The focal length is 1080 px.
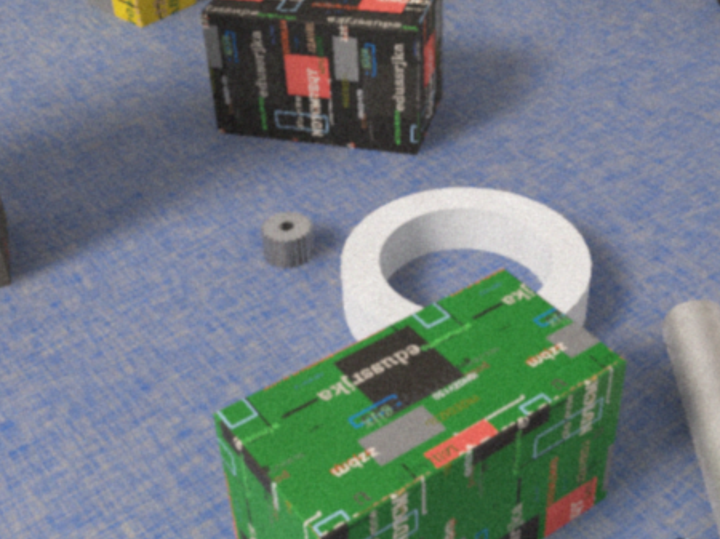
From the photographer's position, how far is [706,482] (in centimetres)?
38.4

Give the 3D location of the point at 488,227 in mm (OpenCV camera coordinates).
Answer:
(60, -20, 506)

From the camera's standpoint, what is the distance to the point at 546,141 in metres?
0.588

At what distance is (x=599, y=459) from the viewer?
37.6cm

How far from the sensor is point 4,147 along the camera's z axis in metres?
0.607

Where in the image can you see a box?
(420, 459)

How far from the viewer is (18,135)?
2.025 feet

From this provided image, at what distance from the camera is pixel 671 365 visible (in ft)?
1.470

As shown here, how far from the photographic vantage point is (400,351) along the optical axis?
359mm

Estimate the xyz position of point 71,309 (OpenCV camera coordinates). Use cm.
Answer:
(-13.2, 1.8, 49.5)

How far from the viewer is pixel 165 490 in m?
0.409

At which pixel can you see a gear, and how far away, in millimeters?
[288, 240], 501 millimeters
